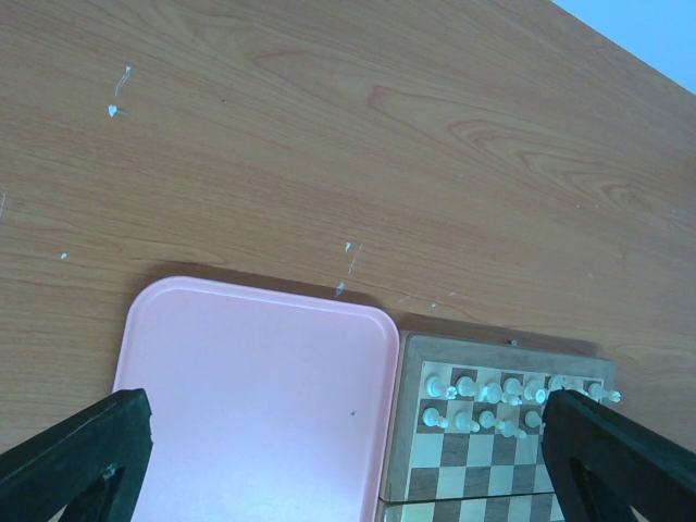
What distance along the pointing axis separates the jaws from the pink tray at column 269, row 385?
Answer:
~19.4 centimeters
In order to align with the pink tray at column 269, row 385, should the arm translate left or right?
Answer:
Left
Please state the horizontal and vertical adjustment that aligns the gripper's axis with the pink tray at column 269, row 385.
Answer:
Left: 6.1 centimeters, down: 15.9 centimeters
